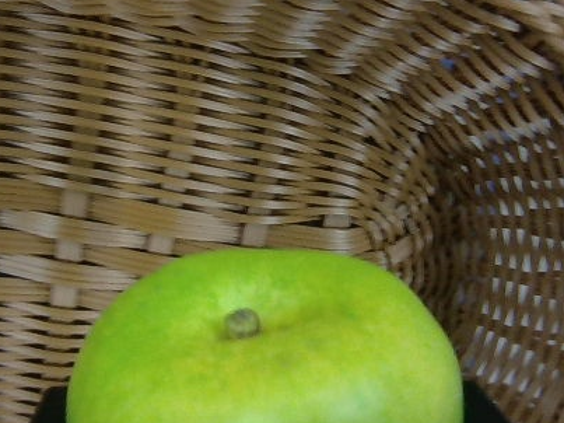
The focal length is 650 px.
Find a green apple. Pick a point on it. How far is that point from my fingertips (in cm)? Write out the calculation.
Where the fingertips would meet: at (257, 404), depth ≈ 16.0 cm
Green apple: at (249, 376), depth ≈ 12.8 cm
Forward = object depth − fingertip depth = 12.8 − 16.0 = -3.2 cm
Right of the fingertips ≈ -0.4 cm
Down from the fingertips ≈ -1.7 cm
Total distance = √(forward² + right² + down²) = √((-3.2)² + (-0.4)² + (-1.7)²) = 3.6 cm
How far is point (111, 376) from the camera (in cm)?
13.5
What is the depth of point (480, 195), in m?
0.255
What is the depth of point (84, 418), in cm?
13.2
